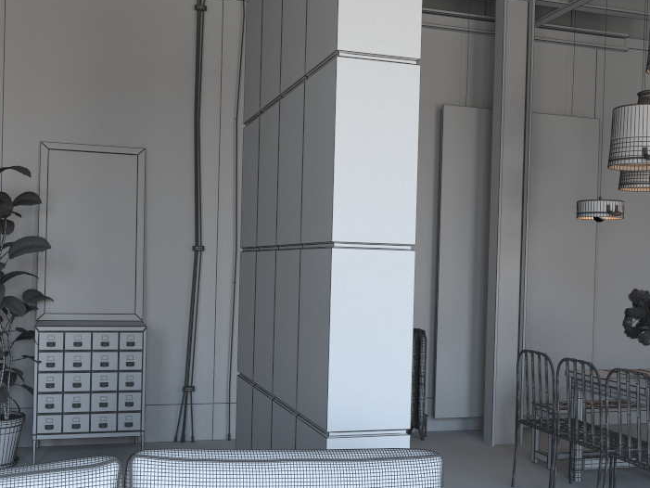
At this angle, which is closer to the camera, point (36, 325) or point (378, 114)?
point (378, 114)

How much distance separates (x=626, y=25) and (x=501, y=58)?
8.20 ft

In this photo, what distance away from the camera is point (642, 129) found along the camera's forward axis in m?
5.32

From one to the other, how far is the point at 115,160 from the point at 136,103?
508 millimetres

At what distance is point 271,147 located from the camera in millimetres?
4692

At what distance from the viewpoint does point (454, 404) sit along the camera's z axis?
747cm

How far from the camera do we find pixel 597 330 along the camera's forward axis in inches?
320

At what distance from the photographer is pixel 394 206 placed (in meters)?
3.62

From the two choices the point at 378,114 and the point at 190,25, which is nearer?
the point at 378,114

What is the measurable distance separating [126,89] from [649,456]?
190 inches

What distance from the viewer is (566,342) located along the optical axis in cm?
781

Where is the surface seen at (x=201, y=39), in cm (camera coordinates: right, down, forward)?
(-103, -171, 697)

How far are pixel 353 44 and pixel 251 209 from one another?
180cm

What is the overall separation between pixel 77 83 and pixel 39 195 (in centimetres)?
97

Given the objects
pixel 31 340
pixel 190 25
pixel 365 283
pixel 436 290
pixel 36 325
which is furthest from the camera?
pixel 436 290

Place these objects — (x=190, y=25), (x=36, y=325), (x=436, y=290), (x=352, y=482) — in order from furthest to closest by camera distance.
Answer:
(x=436, y=290) → (x=190, y=25) → (x=36, y=325) → (x=352, y=482)

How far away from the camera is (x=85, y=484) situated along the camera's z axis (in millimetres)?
2290

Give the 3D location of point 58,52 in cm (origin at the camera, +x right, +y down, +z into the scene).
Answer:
(-214, -153, 669)

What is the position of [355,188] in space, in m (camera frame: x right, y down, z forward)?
(0.13, -0.24, 3.57)

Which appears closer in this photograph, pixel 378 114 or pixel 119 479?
pixel 119 479

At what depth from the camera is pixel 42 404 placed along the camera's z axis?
5.96 meters

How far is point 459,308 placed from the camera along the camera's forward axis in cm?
749

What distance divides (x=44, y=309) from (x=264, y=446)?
2697mm
